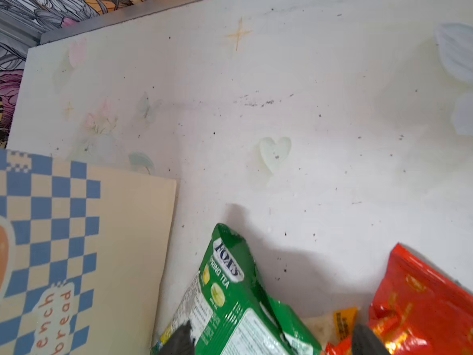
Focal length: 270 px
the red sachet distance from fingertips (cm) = 13.1
